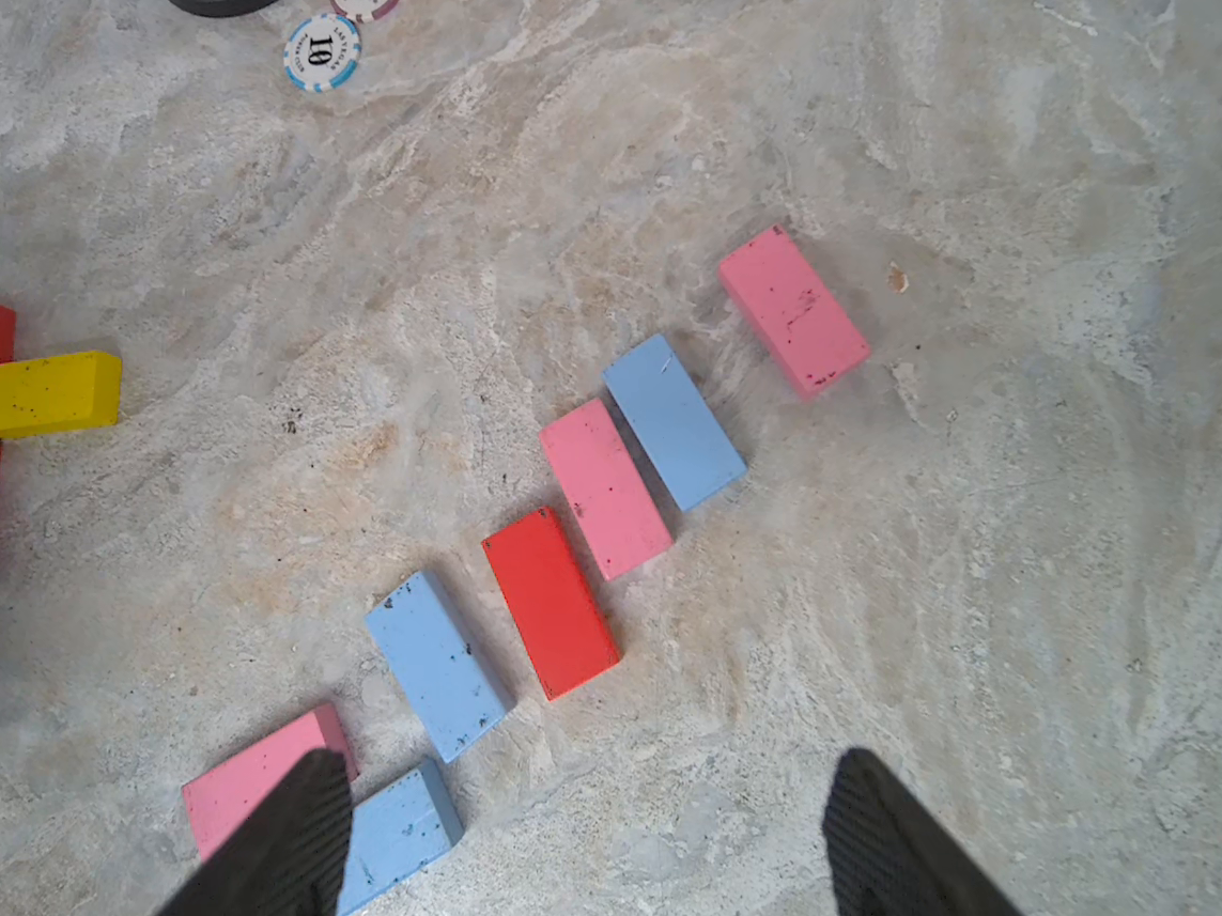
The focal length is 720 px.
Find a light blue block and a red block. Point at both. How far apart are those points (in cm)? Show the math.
Light blue block: at (686, 445), depth ≈ 27.2 cm
Red block: at (558, 618), depth ≈ 26.8 cm
Offset across the image ≈ 7.6 cm
Depth offset = 27.2 − 26.8 = 0.4 cm
Total distance = √(offset across the image² + depth offset²) = √(7.6² + 0.4²) = 7.6 cm
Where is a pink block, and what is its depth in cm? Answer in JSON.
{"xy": [622, 525], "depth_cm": 27.1}
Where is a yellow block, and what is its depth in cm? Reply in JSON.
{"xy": [45, 396], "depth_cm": 32.8}
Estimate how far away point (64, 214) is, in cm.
37.0
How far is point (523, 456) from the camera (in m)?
0.30
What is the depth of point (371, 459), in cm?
30.9
